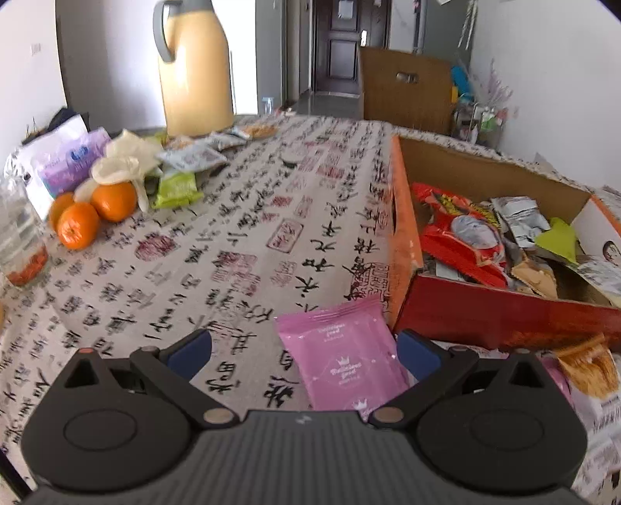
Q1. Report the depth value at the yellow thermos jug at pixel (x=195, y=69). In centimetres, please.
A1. roughly 41.0cm

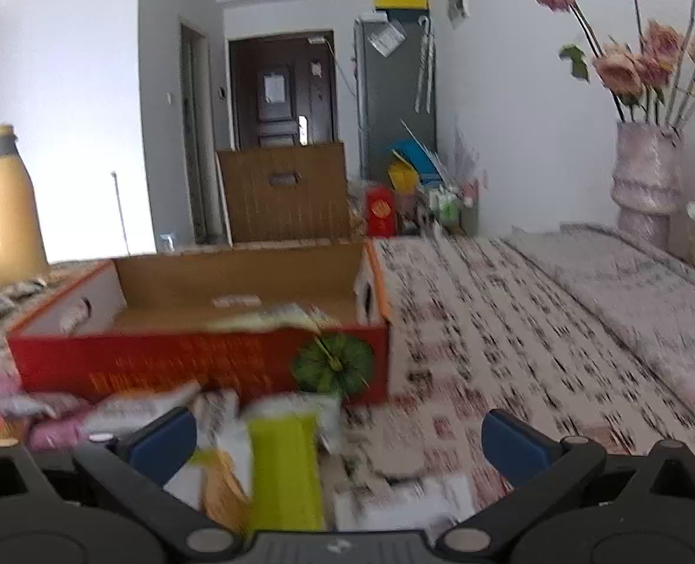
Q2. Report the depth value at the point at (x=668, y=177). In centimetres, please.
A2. roughly 55.7cm

